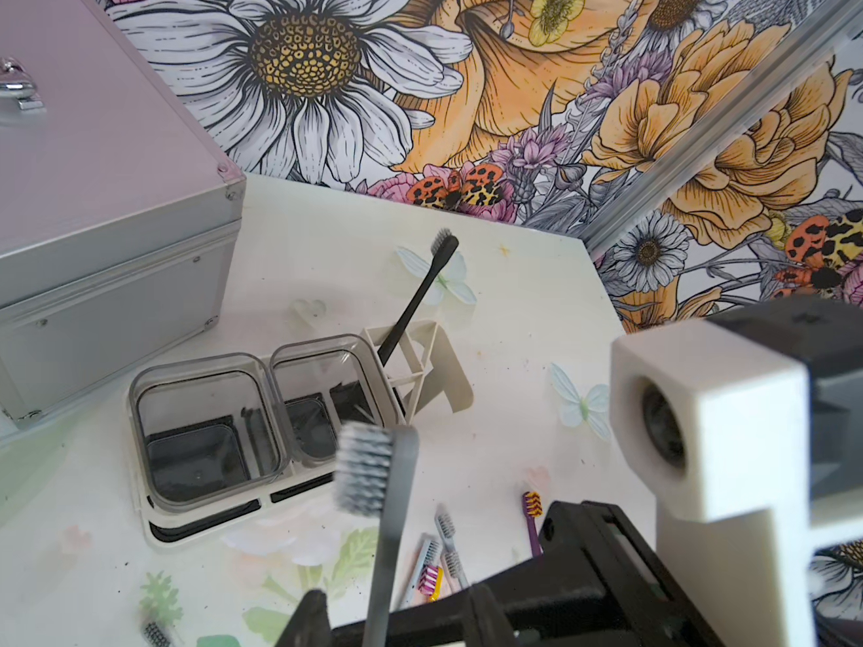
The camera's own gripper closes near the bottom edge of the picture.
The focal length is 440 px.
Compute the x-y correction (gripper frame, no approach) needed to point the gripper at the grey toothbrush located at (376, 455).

0.5 centimeters left; 2.8 centimeters up.

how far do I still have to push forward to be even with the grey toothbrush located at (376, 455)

1.6 centimeters forward.

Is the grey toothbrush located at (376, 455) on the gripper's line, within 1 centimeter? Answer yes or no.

no

